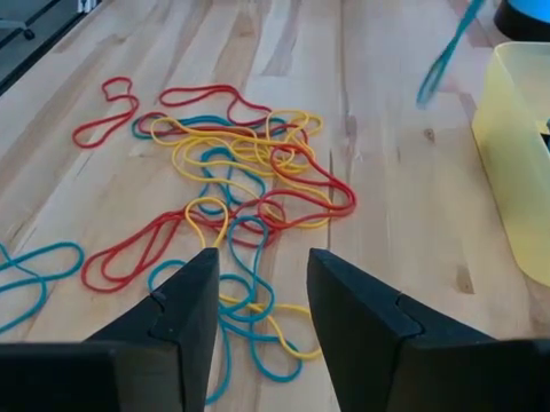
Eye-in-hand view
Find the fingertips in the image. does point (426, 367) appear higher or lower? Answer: Point (426, 367) is lower in the image.
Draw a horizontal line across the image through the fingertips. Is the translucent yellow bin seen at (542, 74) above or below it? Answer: In the image, the translucent yellow bin seen at (542, 74) is above the fingertips.
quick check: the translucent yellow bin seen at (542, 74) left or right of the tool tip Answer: I'm going with right.
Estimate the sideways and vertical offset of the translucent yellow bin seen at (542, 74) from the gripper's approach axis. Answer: You'd move 238 millimetres right and 48 millimetres up.
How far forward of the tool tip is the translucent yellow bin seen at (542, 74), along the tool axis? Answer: Roughly 222 millimetres.
